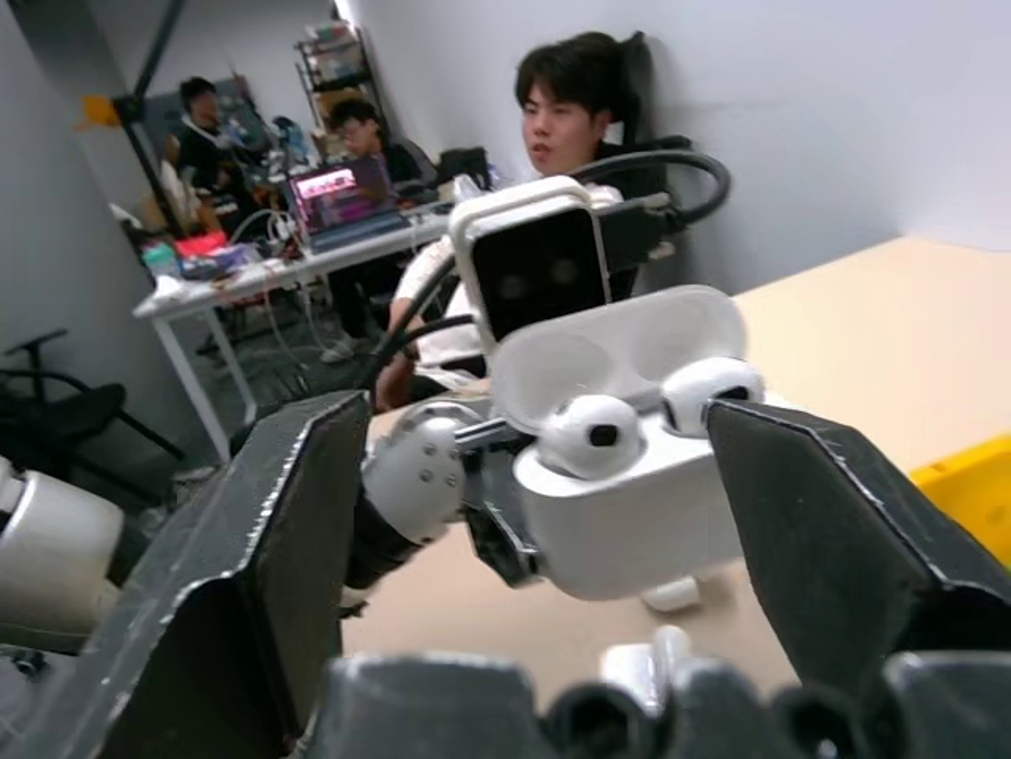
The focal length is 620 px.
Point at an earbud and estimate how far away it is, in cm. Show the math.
Position in the image: (706, 380)
Opposite edges: (666, 419), (750, 366)
Apparent size = √((750 - 666)² + (419 - 366)²) = 99 px
Physical size ≈ 2.1 cm
Depth = focal length · physical size / apparent size = 620 · 2.1 / 99 = 13.2 cm
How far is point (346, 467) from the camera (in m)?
0.089
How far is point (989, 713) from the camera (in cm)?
4.6
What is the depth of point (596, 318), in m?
0.150
